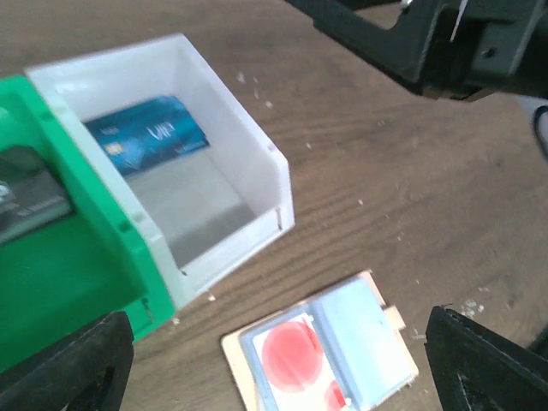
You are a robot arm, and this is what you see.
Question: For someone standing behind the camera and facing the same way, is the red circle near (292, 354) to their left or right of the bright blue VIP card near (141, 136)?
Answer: right

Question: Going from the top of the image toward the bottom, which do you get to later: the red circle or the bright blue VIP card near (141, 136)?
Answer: the red circle

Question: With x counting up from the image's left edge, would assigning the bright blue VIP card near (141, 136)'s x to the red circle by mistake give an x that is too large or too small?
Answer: too small

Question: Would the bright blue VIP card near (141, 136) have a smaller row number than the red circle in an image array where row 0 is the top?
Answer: yes

